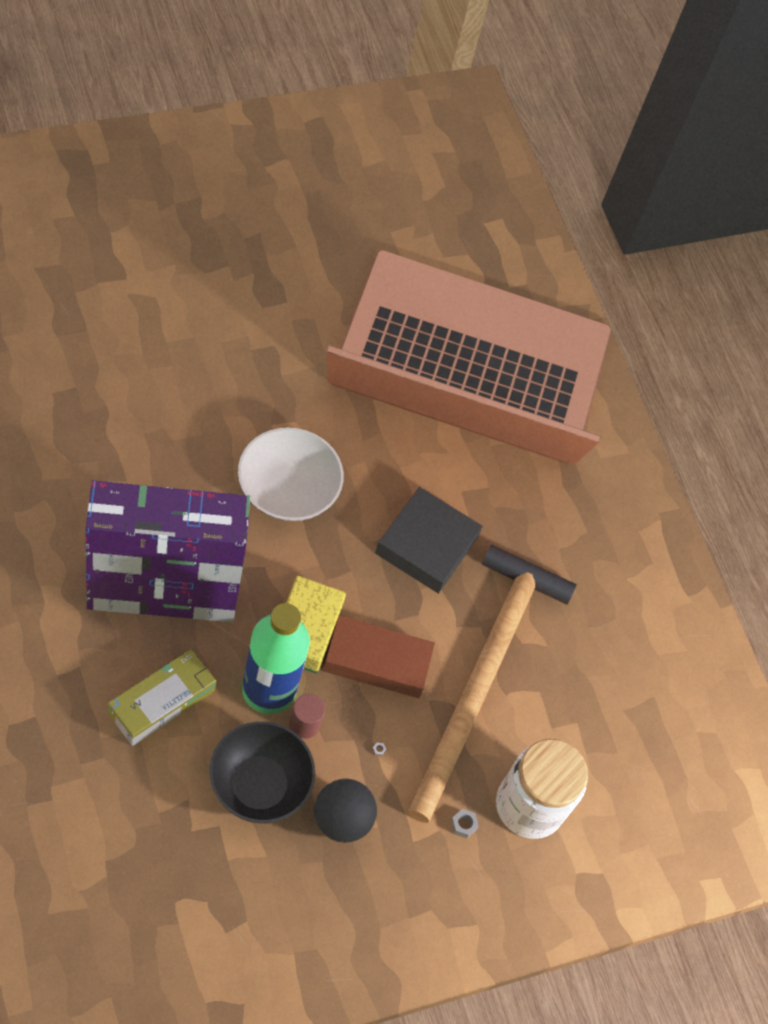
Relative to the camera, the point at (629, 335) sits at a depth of 3.0 meters.
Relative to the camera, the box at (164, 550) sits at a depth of 1.7 meters.
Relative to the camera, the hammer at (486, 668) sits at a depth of 1.9 meters.
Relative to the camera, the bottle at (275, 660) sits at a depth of 1.7 meters.
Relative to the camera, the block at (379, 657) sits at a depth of 1.8 meters.
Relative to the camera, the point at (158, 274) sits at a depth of 2.1 meters.
